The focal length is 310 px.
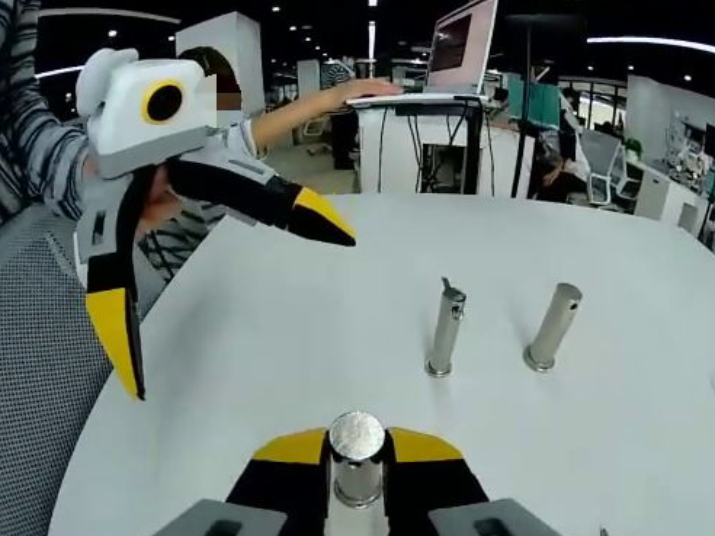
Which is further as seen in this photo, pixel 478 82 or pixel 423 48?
pixel 423 48

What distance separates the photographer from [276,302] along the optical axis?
10.31 inches

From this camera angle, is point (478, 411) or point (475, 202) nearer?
point (478, 411)

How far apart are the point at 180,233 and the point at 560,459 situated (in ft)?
2.690

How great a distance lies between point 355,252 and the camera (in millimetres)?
335

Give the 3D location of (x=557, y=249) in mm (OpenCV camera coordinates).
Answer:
(266, -31, 346)

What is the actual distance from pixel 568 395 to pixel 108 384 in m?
0.351

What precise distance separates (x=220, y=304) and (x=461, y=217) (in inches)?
13.17

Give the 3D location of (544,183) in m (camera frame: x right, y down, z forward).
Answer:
(1.350, -0.633, 1.867)

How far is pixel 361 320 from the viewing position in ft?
0.790

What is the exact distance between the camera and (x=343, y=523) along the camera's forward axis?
111 mm

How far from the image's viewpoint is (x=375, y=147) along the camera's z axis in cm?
185.0

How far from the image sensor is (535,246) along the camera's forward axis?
35.1 cm

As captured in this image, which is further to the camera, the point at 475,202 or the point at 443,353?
the point at 475,202

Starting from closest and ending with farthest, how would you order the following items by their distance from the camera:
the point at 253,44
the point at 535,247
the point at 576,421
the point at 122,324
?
the point at 122,324 → the point at 576,421 → the point at 535,247 → the point at 253,44

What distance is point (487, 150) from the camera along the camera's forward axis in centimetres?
175.7

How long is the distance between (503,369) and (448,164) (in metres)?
2.381

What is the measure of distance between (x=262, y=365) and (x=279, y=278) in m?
0.111

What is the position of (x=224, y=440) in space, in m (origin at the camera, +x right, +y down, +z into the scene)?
(-0.078, 0.102, 0.148)

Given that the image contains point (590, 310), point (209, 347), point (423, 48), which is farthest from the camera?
point (423, 48)

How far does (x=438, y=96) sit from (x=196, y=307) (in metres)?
0.478

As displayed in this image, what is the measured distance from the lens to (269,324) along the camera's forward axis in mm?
238

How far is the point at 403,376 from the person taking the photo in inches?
7.59
